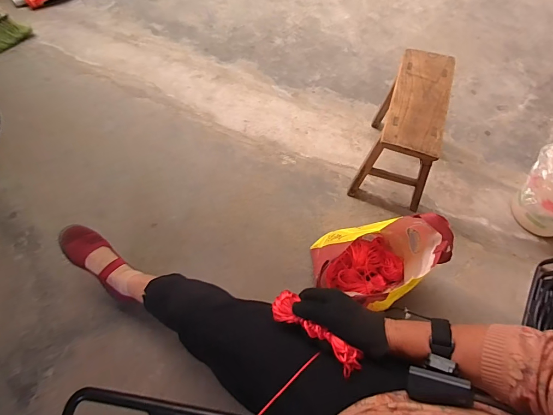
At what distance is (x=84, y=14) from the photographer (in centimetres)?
156.6

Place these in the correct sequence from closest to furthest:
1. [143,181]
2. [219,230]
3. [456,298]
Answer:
1. [456,298]
2. [219,230]
3. [143,181]

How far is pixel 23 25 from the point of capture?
4.923ft

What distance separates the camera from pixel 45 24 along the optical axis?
154.6 cm

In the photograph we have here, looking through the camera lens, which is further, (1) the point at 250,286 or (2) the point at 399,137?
(1) the point at 250,286

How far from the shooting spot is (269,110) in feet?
4.15

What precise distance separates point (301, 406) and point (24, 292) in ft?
3.34

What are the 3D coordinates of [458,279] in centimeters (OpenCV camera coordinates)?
(51.1, 20.2, 92.2)

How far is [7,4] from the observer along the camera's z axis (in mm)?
1616

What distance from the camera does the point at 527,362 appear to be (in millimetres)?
346

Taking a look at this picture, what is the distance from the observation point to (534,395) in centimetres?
33.6

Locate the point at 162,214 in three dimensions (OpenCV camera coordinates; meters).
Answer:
(-0.358, 0.022, 1.114)

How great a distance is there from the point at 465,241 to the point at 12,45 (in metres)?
1.88

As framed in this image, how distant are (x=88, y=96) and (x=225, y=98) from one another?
0.54 metres

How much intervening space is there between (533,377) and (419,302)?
59.2cm

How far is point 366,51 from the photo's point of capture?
4.422 ft

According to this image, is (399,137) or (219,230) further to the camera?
(219,230)

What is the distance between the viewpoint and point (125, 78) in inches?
54.34

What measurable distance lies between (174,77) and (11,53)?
0.70 metres

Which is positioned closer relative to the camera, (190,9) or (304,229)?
(304,229)

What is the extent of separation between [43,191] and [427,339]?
128.5cm

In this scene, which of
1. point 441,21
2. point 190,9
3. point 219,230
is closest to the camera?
point 219,230

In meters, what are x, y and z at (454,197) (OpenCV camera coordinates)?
(0.566, -0.031, 1.045)
